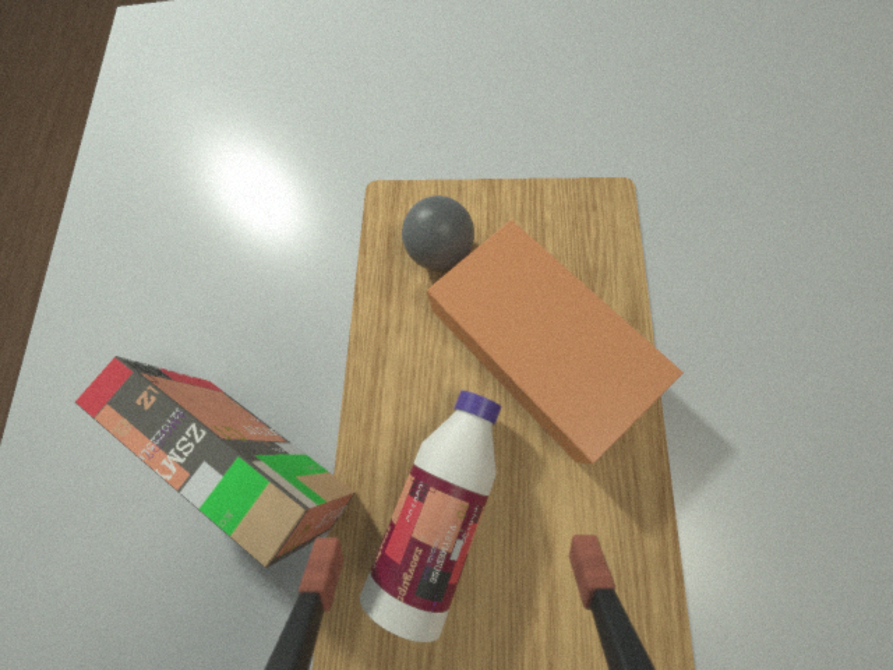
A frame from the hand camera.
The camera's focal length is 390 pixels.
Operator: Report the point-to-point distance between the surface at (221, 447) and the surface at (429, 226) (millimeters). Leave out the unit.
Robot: 187
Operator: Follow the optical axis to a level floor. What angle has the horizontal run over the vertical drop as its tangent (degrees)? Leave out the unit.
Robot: 17
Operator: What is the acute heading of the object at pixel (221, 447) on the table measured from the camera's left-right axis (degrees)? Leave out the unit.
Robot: 33
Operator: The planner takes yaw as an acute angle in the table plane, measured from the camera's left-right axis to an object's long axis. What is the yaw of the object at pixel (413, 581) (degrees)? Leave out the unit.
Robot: 68
